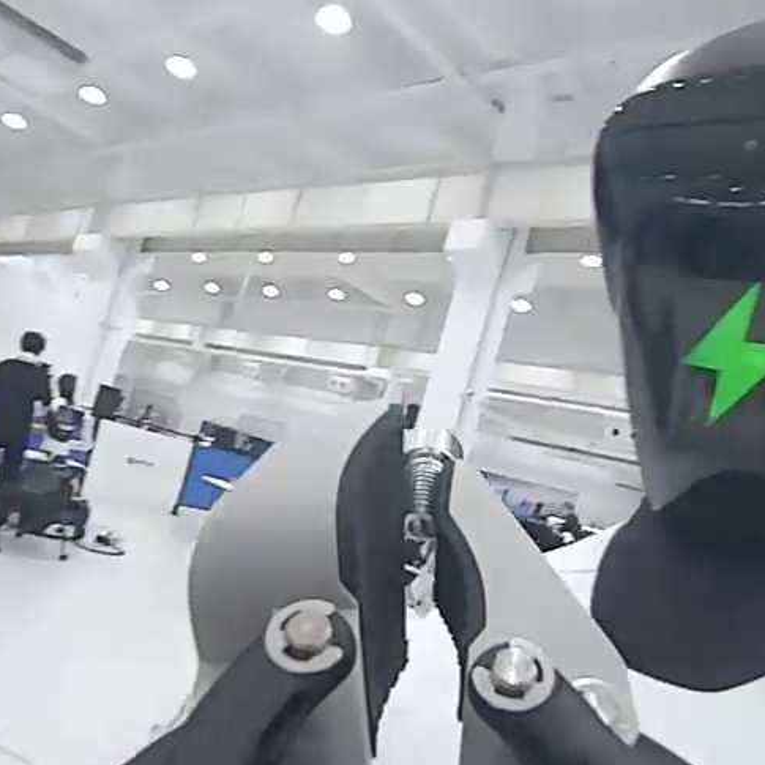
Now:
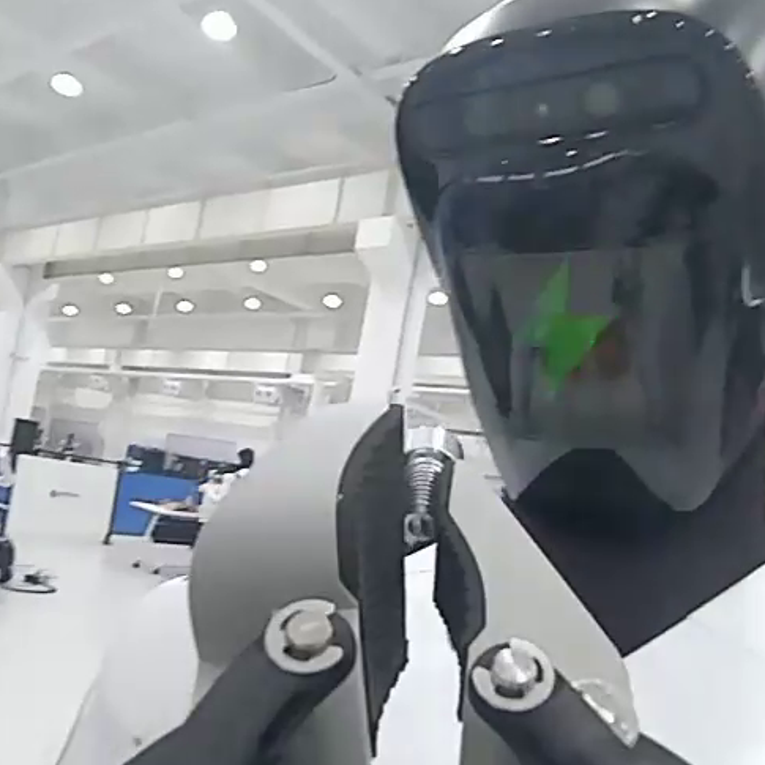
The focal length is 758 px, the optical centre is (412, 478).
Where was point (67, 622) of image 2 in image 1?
[133, 584]
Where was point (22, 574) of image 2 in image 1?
[94, 535]
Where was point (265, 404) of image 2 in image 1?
[339, 394]
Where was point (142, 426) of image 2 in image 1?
[219, 404]
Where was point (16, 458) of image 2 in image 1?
[98, 422]
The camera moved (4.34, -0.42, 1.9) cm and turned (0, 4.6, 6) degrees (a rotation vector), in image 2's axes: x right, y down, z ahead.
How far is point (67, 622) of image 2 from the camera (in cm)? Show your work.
In image 1: (133, 584)
Lens distortion: small
With the camera's turn undone = (133, 584) rotated by (0, -4.6, -6) degrees = (75, 620)
Parallax in x = 75 - 67 = 8 px, too small to triangulate
Depth: about 505.5 cm
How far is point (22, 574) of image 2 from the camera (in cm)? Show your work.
In image 1: (94, 535)
Lens distortion: small
With the camera's turn undone = (94, 535) rotated by (0, -4.6, -6) degrees = (28, 575)
Parallax in x = 28 - 22 = 6 px, too small to triangulate
Depth: about 557.2 cm
